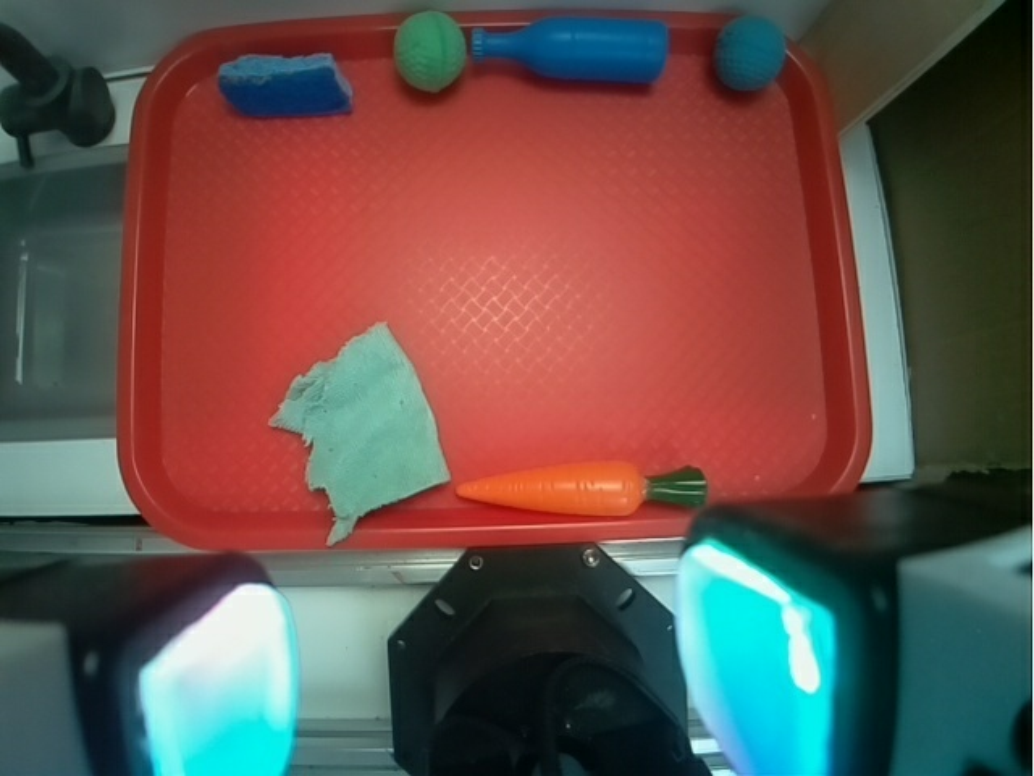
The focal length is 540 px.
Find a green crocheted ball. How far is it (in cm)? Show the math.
Pixel: (430, 50)
Edges: (395, 52), (466, 52)
Apparent size = 466 - 395 = 71 px
Physical size: about 3.9 cm
Distance = focal length * physical size / apparent size = 540 * 3.9 / 71 = 29.7 cm
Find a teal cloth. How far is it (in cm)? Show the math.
Pixel: (361, 424)
Edges: (326, 361), (392, 503)
Apparent size = sqrt((392 - 326)^2 + (503 - 361)^2) = 157 px
Physical size: about 8.5 cm
Distance = focal length * physical size / apparent size = 540 * 8.5 / 157 = 29.2 cm
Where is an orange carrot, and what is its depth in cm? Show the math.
Pixel: (574, 485)
Edges: (456, 489), (708, 489)
Apparent size = 708 - 456 = 252 px
Physical size: about 13.4 cm
Distance = focal length * physical size / apparent size = 540 * 13.4 / 252 = 28.7 cm
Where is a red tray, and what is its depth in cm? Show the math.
Pixel: (647, 309)
Edges: (121, 291), (853, 267)
Apparent size = sqrt((853 - 121)^2 + (291 - 267)^2) = 732 px
Physical size: about 41.2 cm
Distance = focal length * physical size / apparent size = 540 * 41.2 / 732 = 30.4 cm
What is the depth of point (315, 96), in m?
0.297
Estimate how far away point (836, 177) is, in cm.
29.6
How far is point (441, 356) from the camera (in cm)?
29.7
